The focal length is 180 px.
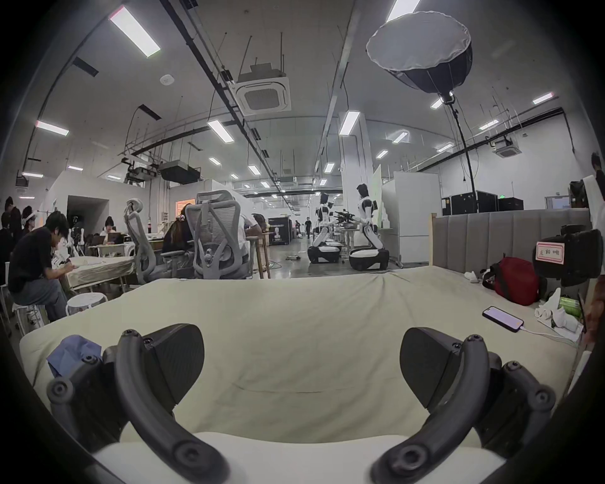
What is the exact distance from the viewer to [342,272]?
303.9 centimetres

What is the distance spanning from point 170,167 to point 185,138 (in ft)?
5.055

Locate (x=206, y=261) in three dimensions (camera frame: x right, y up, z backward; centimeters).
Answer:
(-75.9, -14.9, -127.7)

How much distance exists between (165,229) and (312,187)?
673.0 cm

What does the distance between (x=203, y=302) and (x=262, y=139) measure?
24.866 feet

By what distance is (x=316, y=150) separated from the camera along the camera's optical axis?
7.388m

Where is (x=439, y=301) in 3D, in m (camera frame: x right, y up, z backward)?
(0.524, -0.228, -0.535)

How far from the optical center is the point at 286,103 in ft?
9.193

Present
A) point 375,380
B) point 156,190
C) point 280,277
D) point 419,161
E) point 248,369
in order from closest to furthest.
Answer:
1. point 375,380
2. point 248,369
3. point 280,277
4. point 156,190
5. point 419,161

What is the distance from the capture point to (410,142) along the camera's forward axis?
19.742ft

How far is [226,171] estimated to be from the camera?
288.36 inches

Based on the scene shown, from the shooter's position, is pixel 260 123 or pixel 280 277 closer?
pixel 280 277

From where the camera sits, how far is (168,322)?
467mm

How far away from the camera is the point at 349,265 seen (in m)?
3.465

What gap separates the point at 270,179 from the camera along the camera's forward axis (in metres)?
7.734

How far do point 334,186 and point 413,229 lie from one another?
5.259m

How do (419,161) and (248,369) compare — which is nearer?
(248,369)

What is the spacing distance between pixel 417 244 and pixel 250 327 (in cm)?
331.7

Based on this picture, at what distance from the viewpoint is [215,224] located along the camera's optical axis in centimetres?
130.7

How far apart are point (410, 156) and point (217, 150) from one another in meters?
8.301

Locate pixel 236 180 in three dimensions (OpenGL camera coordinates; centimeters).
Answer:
(-308.0, 285.7, -757.7)

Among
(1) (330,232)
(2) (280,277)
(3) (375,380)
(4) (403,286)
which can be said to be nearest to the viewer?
(3) (375,380)

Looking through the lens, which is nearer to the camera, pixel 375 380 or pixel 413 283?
pixel 375 380
